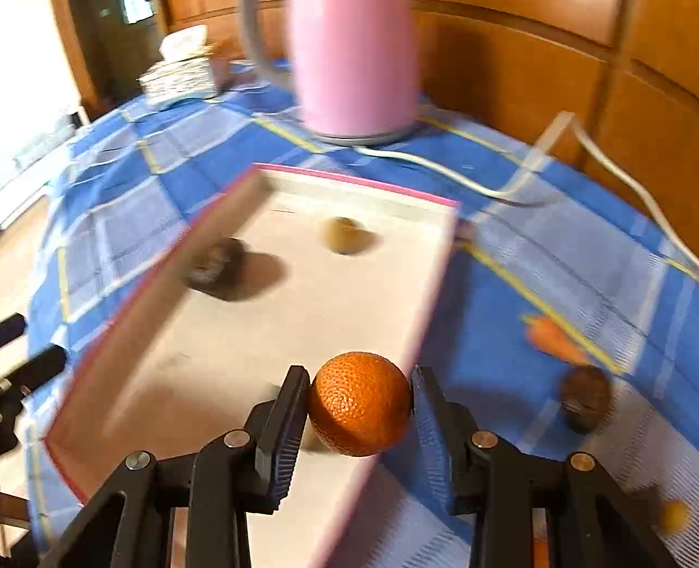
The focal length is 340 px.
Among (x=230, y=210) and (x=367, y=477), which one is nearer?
(x=367, y=477)

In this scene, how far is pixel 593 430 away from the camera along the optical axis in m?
0.158

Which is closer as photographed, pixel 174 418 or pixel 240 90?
pixel 174 418

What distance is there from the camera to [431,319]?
218mm

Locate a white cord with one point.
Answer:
(642,191)

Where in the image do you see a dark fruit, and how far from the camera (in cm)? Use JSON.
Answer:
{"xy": [584, 399], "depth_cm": 15.6}

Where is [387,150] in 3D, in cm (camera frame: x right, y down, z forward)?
(4.1, -14.4, 34.4)

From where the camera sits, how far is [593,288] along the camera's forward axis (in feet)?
0.732

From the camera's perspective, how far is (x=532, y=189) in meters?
0.299

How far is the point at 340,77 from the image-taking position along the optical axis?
0.300 meters

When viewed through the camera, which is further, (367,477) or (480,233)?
(480,233)

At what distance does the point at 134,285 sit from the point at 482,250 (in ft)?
0.965

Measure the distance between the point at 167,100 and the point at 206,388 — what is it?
64.8 centimetres

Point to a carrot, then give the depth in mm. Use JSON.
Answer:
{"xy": [554, 338], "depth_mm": 190}

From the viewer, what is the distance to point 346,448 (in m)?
0.104

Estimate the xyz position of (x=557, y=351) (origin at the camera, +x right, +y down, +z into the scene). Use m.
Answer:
(0.136, 0.045, 0.188)

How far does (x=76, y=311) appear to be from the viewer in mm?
237

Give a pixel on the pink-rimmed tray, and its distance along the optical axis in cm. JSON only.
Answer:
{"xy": [425, 310], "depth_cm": 18.6}

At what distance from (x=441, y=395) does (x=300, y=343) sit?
0.413ft

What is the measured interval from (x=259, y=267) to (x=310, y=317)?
0.205 ft

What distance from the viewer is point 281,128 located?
0.402 meters
